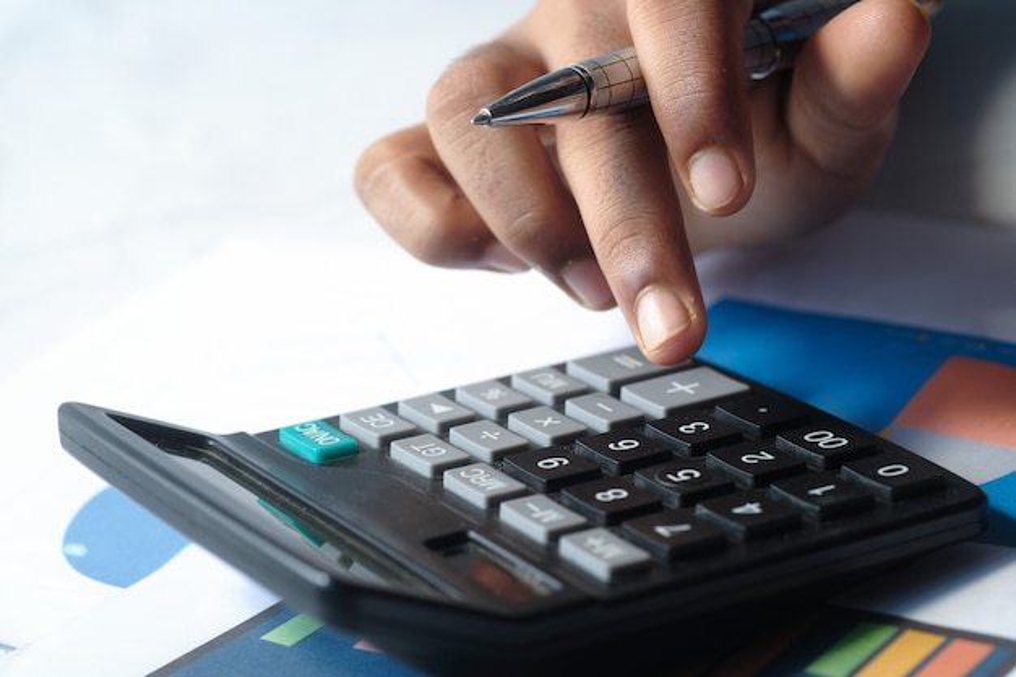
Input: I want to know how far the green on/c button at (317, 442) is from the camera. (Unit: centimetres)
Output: 37.9 centimetres.
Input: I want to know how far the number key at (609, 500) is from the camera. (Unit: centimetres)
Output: 35.2 centimetres.
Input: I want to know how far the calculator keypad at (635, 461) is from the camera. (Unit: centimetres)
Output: 36.9 centimetres.
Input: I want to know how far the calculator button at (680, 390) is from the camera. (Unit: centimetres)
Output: 40.2 centimetres.
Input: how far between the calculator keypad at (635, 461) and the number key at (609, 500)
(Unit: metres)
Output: 0.018 metres.
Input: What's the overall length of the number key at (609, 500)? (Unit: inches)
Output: 0.6 inches.
